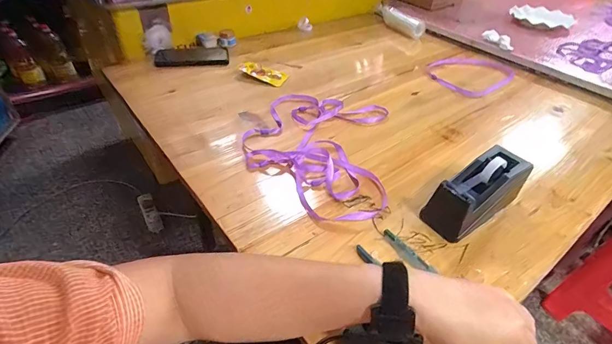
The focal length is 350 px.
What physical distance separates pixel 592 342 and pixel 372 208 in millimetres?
1142

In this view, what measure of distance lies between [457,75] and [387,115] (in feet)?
0.926

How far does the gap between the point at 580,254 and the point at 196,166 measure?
4.717 ft

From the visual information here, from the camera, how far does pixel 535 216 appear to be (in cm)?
49.4

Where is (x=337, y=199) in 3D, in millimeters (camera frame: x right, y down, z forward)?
(45, 39, 491)

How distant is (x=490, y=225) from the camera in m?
0.472

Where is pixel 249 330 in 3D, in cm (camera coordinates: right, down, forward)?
(-5.1, 14.5, 31.8)

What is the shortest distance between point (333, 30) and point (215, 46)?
365 millimetres

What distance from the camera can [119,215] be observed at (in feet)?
5.045

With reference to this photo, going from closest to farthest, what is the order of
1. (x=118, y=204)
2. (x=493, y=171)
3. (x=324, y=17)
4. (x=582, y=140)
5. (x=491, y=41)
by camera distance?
(x=493, y=171) → (x=582, y=140) → (x=491, y=41) → (x=324, y=17) → (x=118, y=204)

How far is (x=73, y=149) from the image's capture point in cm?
196.3

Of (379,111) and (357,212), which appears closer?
(357,212)

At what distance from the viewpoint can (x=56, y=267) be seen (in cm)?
26.3

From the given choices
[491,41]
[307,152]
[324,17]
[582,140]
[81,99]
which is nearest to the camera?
[307,152]

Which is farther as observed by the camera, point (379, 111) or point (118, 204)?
point (118, 204)

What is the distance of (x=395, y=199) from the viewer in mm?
498

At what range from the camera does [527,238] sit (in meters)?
0.464

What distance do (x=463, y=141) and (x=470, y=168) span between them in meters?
0.178

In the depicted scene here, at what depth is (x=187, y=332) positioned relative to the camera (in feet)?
1.071

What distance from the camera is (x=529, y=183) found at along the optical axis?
543mm

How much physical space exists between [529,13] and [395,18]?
1.390ft

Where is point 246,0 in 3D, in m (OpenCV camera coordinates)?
(-0.164, -0.474, 0.963)
